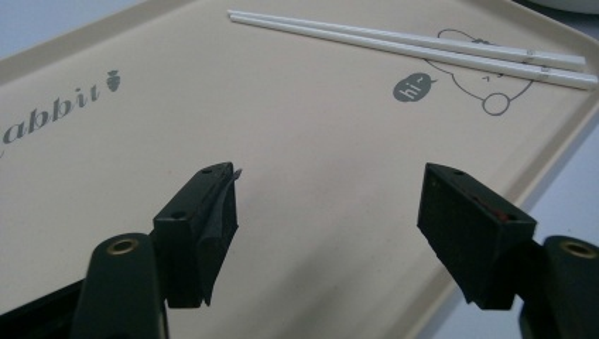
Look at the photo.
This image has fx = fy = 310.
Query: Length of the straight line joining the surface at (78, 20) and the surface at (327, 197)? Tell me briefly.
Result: Roughly 23.7 centimeters in a straight line.
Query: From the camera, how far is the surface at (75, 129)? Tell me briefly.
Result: Roughly 17.7 centimeters.
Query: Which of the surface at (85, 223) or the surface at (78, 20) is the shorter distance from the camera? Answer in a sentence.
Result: That's the surface at (85, 223).
